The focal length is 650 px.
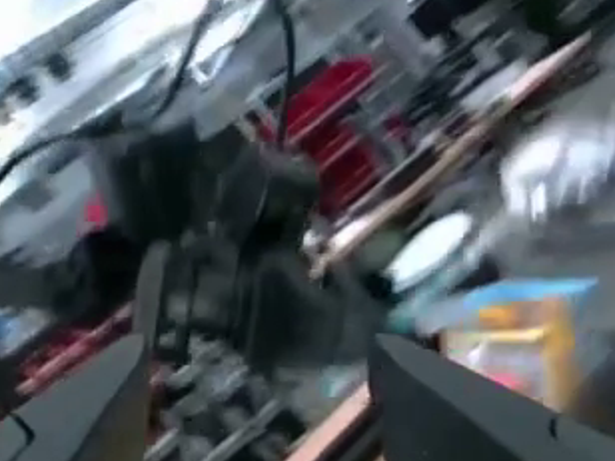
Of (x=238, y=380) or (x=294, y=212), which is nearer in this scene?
(x=294, y=212)

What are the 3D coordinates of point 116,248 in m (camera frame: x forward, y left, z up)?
(0.416, 0.127, -0.012)

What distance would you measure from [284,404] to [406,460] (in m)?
2.309

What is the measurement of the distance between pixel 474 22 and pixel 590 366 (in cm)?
538.8

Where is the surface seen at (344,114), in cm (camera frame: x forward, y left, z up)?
(490.6, -24.5, 85.1)

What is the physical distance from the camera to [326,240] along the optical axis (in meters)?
2.616

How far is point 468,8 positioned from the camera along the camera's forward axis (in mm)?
5460

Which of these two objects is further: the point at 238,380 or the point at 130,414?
the point at 238,380

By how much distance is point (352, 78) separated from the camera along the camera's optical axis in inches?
197.69

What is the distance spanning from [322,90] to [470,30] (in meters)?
1.332

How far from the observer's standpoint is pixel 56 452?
0.199ft

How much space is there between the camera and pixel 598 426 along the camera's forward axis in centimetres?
44.7

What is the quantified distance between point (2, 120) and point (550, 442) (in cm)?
480.2

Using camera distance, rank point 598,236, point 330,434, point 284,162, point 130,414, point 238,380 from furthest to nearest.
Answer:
point 598,236, point 238,380, point 330,434, point 284,162, point 130,414

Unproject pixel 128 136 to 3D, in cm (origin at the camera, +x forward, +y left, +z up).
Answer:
(37.4, 10.7, 5.6)

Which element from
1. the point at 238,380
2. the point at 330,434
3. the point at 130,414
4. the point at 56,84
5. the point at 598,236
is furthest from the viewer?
the point at 56,84

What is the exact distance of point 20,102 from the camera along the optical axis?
431.6 centimetres

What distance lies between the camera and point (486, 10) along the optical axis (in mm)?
5485

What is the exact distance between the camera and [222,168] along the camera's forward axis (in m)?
0.384

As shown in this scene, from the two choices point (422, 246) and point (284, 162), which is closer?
point (284, 162)

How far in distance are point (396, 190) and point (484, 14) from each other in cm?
336.7

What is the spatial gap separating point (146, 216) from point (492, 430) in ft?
1.085

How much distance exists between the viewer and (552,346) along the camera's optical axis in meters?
0.457
